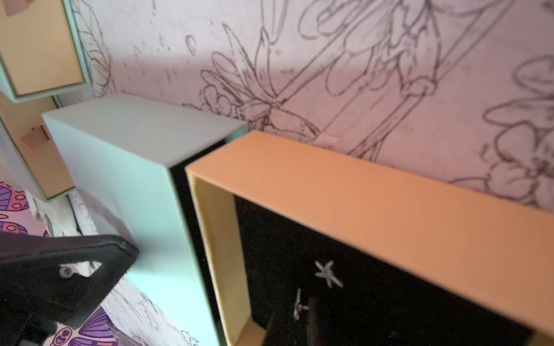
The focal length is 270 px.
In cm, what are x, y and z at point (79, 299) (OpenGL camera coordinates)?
(-10.3, -6.2, -15.5)

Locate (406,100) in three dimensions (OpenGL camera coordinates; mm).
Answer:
(33, 17, -65)

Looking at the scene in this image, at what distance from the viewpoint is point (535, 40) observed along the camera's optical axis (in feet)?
0.151

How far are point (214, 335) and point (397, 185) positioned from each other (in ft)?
0.316

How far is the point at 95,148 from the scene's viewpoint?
10.6 centimetres

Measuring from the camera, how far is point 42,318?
0.545ft

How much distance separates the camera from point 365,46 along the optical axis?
65mm

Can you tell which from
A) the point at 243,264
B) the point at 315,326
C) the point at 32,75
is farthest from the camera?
the point at 32,75

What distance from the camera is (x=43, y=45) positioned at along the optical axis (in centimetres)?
14.5

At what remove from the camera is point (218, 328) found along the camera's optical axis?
0.385ft

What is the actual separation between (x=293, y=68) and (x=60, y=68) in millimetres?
146

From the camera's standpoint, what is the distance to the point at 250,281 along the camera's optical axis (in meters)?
0.112

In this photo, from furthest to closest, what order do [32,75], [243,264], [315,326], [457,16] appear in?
[32,75] → [243,264] → [315,326] → [457,16]

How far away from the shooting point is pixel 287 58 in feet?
0.264

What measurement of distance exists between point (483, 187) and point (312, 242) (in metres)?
0.046

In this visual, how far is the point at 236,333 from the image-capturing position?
121mm

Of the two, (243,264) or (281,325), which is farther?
(243,264)

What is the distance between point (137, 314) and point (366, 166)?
0.442 meters

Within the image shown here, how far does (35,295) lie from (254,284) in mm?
116

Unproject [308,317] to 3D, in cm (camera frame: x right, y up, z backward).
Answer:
(1.1, -4.4, -9.0)

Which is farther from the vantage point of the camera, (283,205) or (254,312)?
(254,312)

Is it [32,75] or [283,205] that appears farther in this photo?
[32,75]

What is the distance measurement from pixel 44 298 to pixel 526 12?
211 mm
